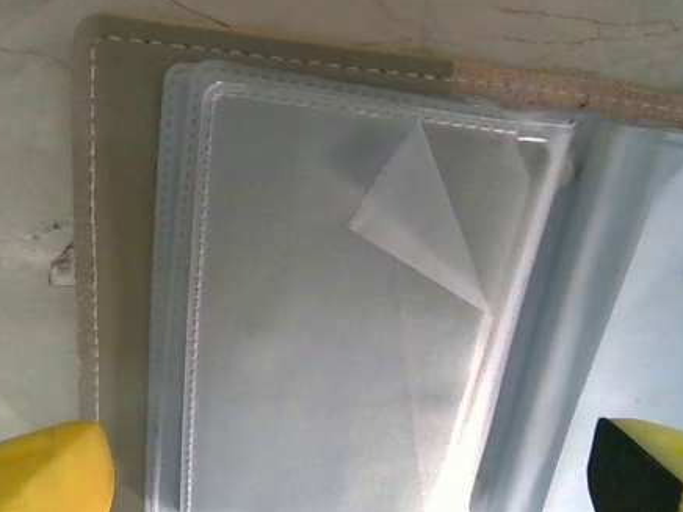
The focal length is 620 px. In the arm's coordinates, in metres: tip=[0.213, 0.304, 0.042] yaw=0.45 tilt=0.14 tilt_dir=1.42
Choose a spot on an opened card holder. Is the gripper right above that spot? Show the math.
Opened card holder: at (318, 345)
Going straight down, the gripper lands at: (341, 372)
Error right in the image: about -0.004 m
Error up in the image: about 0.005 m
Image right, in the arm's axes = (cos(yaw), sin(yaw)) = (cos(0.45), sin(0.45)) = (0.900, 0.435)
Image up, in the arm's axes = (-sin(yaw), cos(yaw)) = (-0.435, 0.900)
Move = error right * image right + error up * image up = -0.004 * (0.900, 0.435) + 0.005 * (-0.435, 0.900) = (-0.006, 0.003) m
Target = tip + move = (0.213, 0.304) + (-0.006, 0.003) = (0.207, 0.307) m
Length of the move = sqrt((-0.006)^2 + 0.003^2) = 0.007 m
Lined up (within 0.02 m)? 0.007 < 0.02, so yes
